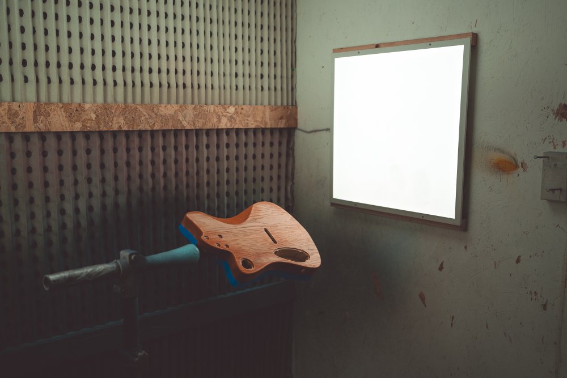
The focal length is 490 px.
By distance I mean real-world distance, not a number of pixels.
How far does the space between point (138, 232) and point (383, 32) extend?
63.7 inches

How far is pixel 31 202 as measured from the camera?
218cm

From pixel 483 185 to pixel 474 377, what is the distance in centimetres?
92

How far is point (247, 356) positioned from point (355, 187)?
4.02ft

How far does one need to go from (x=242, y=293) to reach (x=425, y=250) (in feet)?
3.58

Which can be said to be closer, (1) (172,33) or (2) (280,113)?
(1) (172,33)

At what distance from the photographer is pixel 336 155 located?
2.83m

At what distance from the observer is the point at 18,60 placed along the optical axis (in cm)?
207

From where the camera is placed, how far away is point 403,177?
2498mm

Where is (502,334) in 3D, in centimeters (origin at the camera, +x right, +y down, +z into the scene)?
(99, 66, 223)

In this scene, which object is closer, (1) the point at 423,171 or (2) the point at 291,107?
(1) the point at 423,171

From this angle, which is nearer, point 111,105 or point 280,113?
point 111,105

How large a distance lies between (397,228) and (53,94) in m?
1.79

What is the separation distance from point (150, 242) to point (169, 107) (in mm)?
694

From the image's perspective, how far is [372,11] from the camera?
2.60m

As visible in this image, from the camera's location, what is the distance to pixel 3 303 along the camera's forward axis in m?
2.13

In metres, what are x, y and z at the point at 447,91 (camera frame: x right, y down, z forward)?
(0.76, -0.45, 2.27)

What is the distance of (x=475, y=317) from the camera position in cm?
232

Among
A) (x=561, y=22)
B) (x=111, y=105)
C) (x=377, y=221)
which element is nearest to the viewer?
(x=561, y=22)

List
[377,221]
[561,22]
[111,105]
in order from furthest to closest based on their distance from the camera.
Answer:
[377,221] → [111,105] → [561,22]

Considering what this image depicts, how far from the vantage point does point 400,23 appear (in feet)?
8.13

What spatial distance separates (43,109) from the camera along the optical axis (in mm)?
2129

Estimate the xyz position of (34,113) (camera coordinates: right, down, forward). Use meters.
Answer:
(-1.07, -0.32, 2.11)
